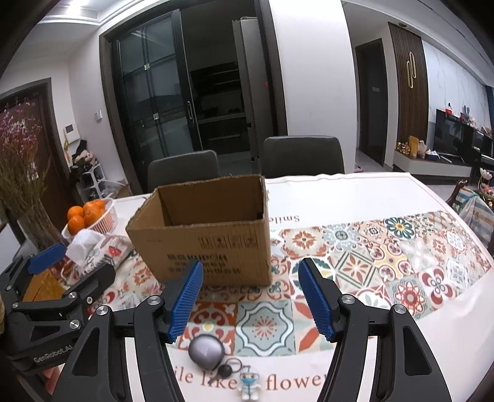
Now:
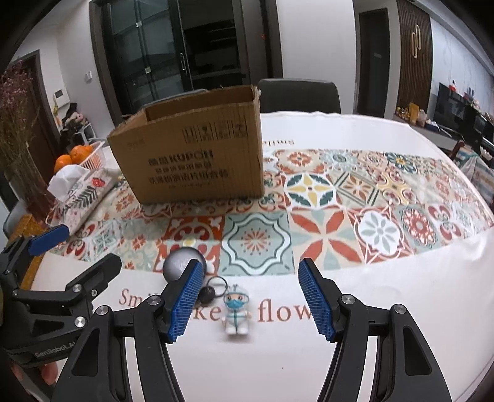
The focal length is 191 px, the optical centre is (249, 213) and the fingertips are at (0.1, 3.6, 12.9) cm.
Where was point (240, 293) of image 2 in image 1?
[252, 373]
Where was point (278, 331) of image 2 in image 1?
[281, 396]
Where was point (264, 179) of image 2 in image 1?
[271, 265]
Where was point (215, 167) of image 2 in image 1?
[228, 266]
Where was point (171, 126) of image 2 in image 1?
[188, 233]
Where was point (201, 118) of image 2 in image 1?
[215, 231]
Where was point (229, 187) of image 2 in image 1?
[241, 279]
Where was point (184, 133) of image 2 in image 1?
[200, 240]
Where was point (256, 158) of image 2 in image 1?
[265, 261]
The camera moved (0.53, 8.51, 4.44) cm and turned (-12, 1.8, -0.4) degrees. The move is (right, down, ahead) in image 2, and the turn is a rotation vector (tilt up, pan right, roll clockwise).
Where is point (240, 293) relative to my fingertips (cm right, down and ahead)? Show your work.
Same point in image 1: (252, 373)
Lens distortion: too large to triangulate
Depth by eye ~ 17.3 cm
Right of the camera ~ -1.0 cm
Down from the camera ~ 7.8 cm
From the fingertips = (right, down, depth) - fingertips = (-1.0, 7.8, 17.3) - (0.1, 3.6, 12.9) = (-1.1, 4.2, 4.4) cm
Between the fingers? no
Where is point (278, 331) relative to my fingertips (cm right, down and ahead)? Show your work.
Same point in image 1: (281, 396)
Lens distortion: too large to triangulate
Depth by eye ~ 16.3 cm
Right of the camera ~ 2.8 cm
Down from the camera ~ 11.9 cm
From the fingertips = (right, down, depth) - fingertips = (2.8, 11.9, 16.3) - (0.1, 3.6, 12.9) = (2.7, 8.3, 3.4) cm
Between the fingers? no
